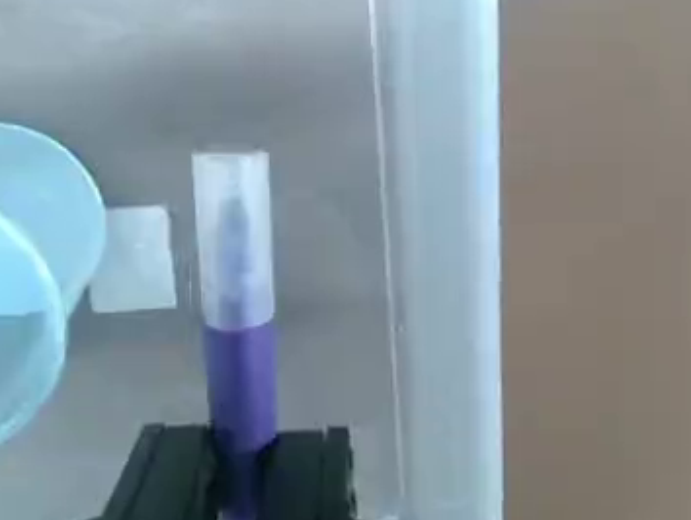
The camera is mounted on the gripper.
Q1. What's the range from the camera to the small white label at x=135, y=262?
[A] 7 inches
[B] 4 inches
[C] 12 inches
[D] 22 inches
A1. [C]

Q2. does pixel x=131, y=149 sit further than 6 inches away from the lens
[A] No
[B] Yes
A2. [B]

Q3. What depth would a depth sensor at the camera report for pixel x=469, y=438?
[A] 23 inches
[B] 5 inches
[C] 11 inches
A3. [C]

